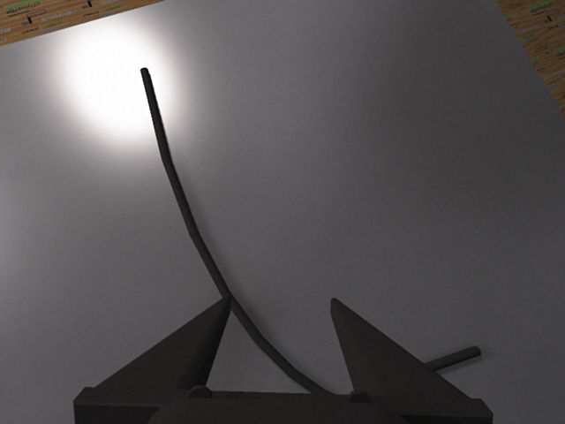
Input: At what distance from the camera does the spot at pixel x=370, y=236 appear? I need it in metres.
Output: approximately 0.286 m
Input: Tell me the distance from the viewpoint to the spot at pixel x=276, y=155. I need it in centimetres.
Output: approximately 29.0 cm
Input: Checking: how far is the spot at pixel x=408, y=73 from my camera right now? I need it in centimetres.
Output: approximately 32.1 cm
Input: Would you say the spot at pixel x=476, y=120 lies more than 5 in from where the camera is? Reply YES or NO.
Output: YES
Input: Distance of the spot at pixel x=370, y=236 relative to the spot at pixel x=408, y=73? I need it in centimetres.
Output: approximately 14.5 cm
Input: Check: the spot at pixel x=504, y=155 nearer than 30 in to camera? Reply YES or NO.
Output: YES
